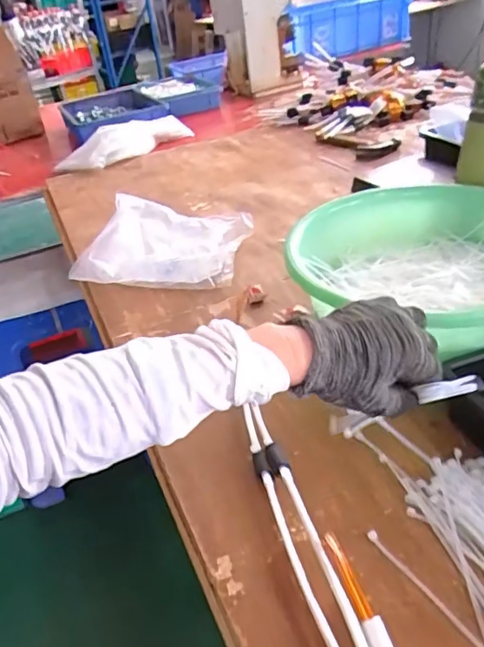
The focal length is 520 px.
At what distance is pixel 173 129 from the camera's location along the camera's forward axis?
1469 mm

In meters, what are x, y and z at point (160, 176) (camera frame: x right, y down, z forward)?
(-0.190, -0.341, 1.209)

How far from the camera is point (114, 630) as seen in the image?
1.145 m

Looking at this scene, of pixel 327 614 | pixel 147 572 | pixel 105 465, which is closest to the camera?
pixel 105 465

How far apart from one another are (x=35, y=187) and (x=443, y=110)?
96.9 cm

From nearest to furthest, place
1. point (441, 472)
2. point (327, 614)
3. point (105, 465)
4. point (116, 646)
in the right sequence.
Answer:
point (105, 465) < point (327, 614) < point (441, 472) < point (116, 646)

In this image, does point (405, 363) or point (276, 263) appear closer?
point (405, 363)

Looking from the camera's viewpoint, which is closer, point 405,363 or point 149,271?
point 405,363

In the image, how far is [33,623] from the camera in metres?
1.136

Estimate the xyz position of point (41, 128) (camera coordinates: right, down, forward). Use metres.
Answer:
(-0.663, -0.643, 1.692)

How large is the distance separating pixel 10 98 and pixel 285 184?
105.1 centimetres

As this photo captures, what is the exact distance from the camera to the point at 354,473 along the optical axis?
0.489 m

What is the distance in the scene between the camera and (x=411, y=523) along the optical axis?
0.446 meters

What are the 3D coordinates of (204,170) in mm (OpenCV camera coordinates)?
(-88, -352, 1204)

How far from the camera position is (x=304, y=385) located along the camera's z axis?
0.364m

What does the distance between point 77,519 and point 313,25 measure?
2.047 metres

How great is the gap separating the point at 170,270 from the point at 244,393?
1.512 ft

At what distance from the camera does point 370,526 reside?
0.449 meters

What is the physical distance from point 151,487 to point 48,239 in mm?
1727

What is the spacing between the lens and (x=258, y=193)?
1.084 metres

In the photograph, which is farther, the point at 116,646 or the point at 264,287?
the point at 116,646

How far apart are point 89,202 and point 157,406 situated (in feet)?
3.040

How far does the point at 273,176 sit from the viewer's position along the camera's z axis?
3.665 feet
